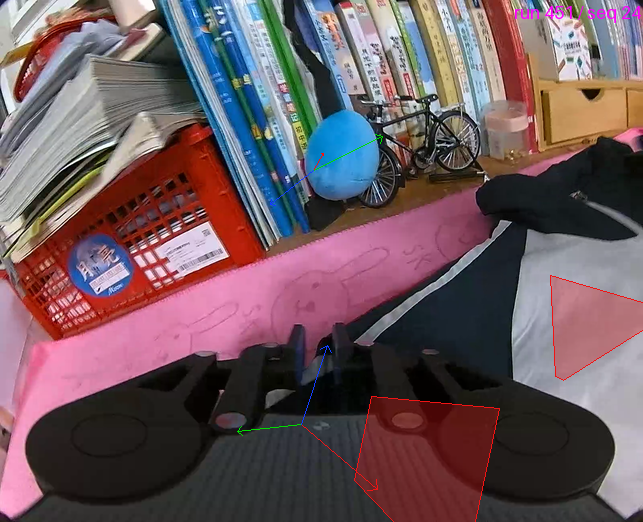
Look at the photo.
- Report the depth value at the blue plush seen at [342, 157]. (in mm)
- ~228 millimetres
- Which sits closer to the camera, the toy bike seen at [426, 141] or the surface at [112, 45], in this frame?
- the surface at [112, 45]
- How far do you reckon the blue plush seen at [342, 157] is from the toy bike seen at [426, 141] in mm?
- ~110 millimetres
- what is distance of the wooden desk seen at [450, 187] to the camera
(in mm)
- ~279 millimetres
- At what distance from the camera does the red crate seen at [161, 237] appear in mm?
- ~258 millimetres
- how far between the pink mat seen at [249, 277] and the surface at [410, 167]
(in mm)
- ~196 millimetres
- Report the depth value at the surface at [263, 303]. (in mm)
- ~224 millimetres
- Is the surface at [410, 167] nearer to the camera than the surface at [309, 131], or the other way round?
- the surface at [309, 131]
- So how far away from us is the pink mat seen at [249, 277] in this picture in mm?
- ~258 millimetres
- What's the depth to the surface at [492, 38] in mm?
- ~234 millimetres
